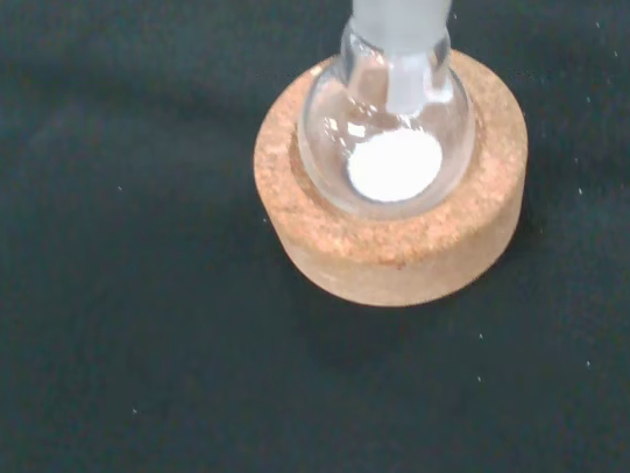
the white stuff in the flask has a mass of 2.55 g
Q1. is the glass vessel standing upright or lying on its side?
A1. it's standing upright.

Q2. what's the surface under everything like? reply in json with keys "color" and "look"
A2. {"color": "black", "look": "dark and plain with a few light specks"}

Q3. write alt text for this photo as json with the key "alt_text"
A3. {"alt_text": "a small round-bottom glass flask sitting in a cork ring on a dark surface, with a white patch at the bottom of the flask"}

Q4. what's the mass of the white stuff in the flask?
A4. 2.55 g

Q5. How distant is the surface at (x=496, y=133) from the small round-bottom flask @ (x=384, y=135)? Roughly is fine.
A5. Going straight from the small round-bottom flask @ (x=384, y=135) to the surface at (x=496, y=133) covers 33 mm.

